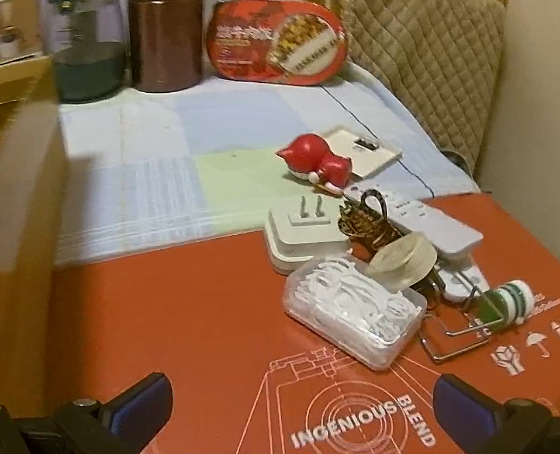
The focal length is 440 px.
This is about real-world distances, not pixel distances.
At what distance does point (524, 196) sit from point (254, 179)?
76.6 centimetres

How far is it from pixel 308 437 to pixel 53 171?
30.4 centimetres

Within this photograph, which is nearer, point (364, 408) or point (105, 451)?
point (105, 451)

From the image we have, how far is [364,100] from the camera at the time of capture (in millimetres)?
612

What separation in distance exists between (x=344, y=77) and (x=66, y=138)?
43.1 cm

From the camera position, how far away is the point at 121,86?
0.615m

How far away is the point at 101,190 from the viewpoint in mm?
403

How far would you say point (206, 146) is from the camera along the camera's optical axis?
479mm

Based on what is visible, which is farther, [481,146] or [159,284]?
[481,146]

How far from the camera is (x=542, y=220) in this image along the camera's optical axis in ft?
2.868

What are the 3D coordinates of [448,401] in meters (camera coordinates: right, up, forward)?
(0.050, -0.052, 0.116)

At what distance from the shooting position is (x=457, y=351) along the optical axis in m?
0.274

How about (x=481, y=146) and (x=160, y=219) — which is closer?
(x=160, y=219)

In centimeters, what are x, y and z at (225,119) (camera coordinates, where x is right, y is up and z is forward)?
(-6.8, 13.6, 53.6)

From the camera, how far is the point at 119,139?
486mm

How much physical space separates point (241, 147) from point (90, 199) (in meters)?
0.174

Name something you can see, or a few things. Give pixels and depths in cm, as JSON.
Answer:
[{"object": "pale checked cloth", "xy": [152, 147], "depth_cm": 47.2}, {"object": "red printed sheet", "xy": [210, 322], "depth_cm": 28.9}, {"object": "white plug adapter", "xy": [304, 231], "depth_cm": 32.9}, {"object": "red figurine", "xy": [318, 161], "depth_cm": 41.1}, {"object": "flat white tray", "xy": [365, 150], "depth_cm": 49.5}, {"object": "red tin", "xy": [277, 42], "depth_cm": 61.3}]

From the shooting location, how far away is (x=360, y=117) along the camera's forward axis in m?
0.570
